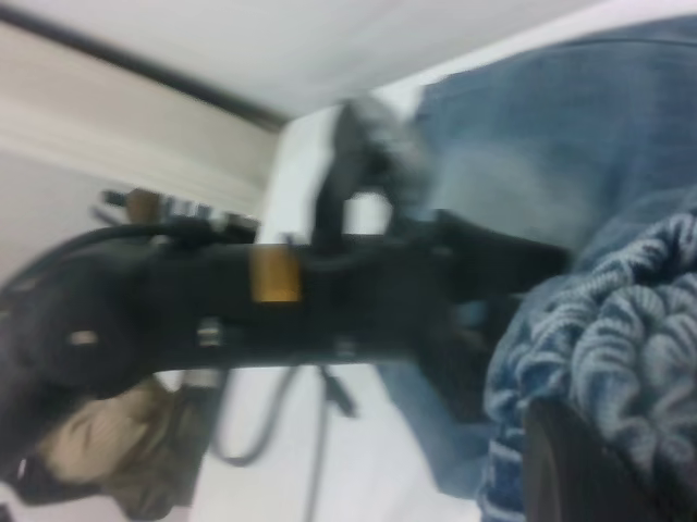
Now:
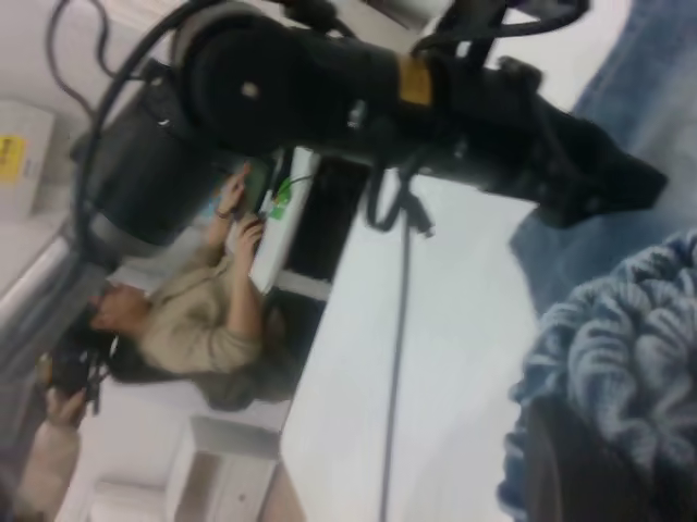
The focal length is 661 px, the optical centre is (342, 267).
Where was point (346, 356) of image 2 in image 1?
[237, 439]
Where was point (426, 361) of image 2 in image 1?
[300, 432]
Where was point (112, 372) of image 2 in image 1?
[19, 496]
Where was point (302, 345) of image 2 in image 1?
hidden
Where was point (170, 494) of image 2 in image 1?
out of view
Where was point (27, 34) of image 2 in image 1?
out of view
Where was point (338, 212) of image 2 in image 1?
hidden
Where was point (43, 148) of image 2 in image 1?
out of view
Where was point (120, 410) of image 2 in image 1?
out of view
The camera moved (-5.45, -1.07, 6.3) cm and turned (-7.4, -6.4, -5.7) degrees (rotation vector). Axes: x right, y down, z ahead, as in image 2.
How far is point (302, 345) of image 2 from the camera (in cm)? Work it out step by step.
Match in image 1: hidden, so can't triangulate
Depth ~ 204.7 cm
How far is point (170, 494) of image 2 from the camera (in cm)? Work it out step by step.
Match in image 1: out of view, so can't triangulate
Depth ~ 319.7 cm
